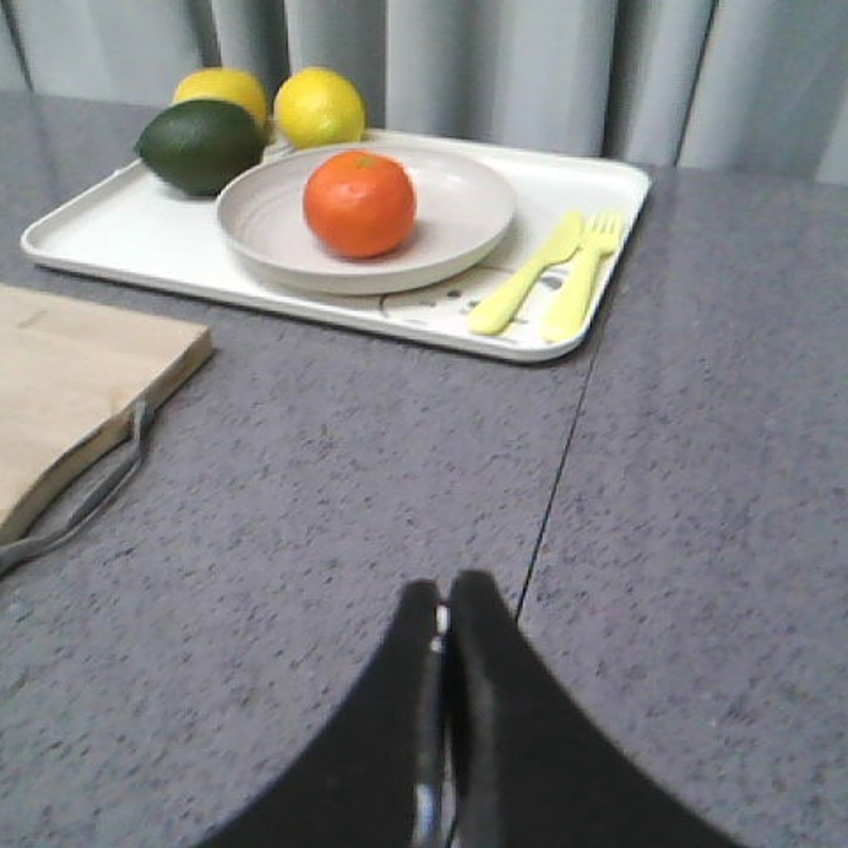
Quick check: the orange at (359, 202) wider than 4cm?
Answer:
Yes
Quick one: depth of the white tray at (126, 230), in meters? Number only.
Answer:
0.604
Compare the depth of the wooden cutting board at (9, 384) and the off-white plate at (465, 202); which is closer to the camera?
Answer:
wooden cutting board
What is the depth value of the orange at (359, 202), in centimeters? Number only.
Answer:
52.8
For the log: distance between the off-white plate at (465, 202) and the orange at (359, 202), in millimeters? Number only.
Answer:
127
